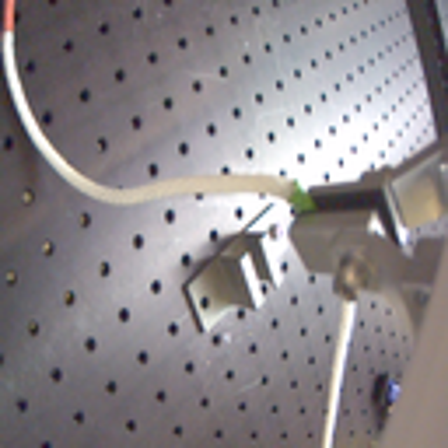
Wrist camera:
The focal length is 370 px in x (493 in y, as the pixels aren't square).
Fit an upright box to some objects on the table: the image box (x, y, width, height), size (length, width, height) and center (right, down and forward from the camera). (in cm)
- metal bracket: [186, 203, 108, 129], [10.0, 4.5, 2.9], [2.5, 2.5, 25.5] cm

